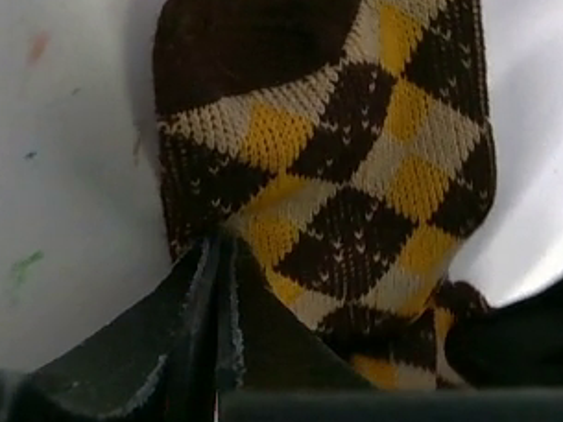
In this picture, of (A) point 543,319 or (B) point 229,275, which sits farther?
(A) point 543,319

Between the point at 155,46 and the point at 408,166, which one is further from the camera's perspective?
the point at 408,166

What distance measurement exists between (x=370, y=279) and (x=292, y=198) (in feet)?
0.11

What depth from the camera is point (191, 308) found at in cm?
10.3

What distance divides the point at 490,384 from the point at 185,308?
10.8cm

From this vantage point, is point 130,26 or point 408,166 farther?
point 408,166

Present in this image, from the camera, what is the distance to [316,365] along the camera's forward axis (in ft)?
0.28

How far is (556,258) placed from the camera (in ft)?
0.92

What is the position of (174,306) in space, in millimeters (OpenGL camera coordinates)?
(-15, -14, -103)

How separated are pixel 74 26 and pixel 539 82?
0.17m

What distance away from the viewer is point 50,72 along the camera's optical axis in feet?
0.40

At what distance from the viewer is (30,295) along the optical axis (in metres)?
0.13

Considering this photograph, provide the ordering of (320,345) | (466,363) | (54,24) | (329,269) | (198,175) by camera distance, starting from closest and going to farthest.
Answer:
(320,345)
(54,24)
(198,175)
(329,269)
(466,363)

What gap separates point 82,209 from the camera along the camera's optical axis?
0.13m

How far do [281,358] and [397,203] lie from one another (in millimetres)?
93

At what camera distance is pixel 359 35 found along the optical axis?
0.15 meters

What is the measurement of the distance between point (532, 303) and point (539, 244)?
8.0 centimetres

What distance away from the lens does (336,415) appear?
34mm

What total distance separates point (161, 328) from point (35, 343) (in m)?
0.05

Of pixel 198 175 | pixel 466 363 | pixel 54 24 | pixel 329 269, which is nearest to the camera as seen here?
pixel 54 24

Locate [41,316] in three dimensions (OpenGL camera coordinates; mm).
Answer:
(-44, -19, -133)

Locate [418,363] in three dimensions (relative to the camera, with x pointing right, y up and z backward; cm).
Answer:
(3.5, -3.9, -19.1)

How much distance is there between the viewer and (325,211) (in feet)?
0.53
